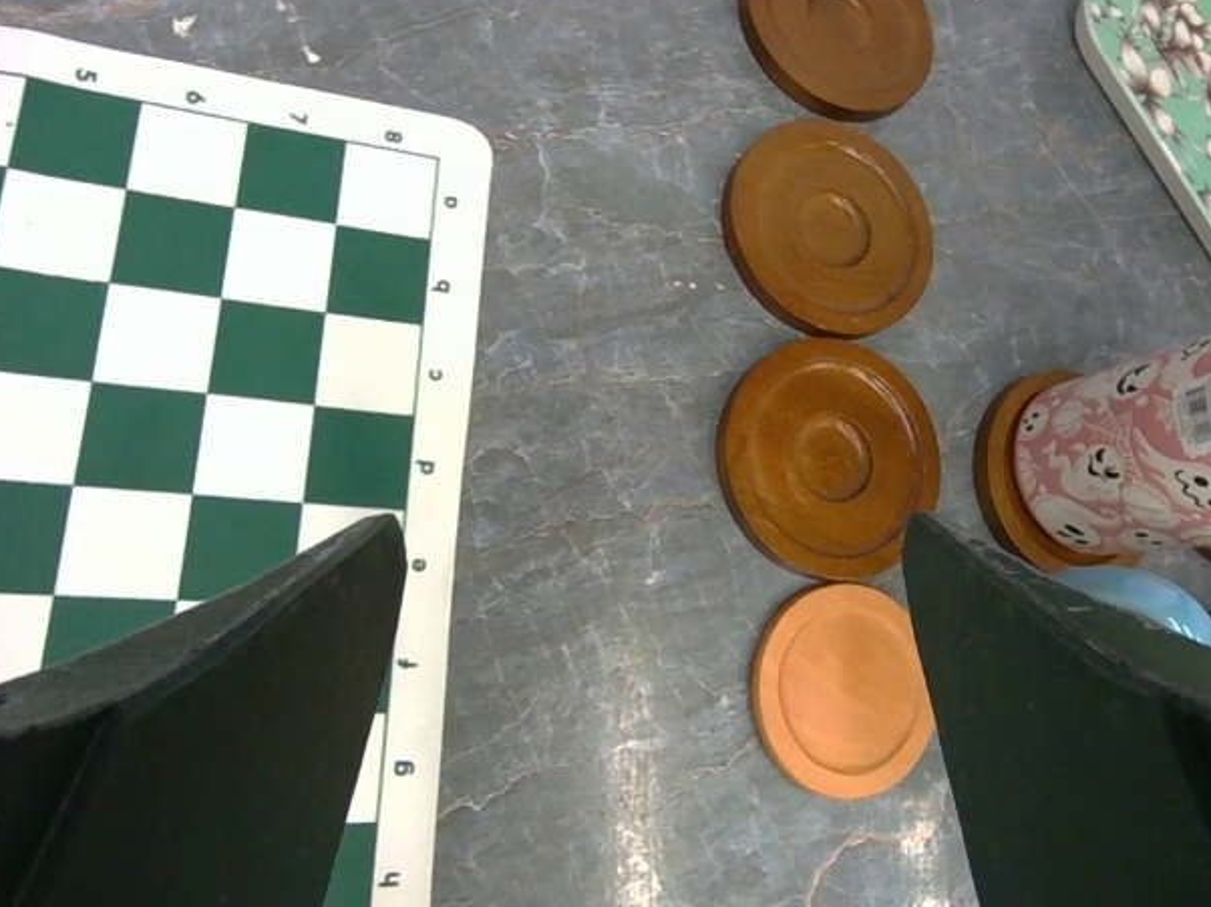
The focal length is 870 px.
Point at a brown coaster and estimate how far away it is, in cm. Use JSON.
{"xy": [823, 212], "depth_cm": 42.0}
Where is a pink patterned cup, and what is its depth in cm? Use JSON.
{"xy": [1209, 445], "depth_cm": 32.1}
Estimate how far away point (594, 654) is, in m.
0.346
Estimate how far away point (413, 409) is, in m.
0.340
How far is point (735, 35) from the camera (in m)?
0.430
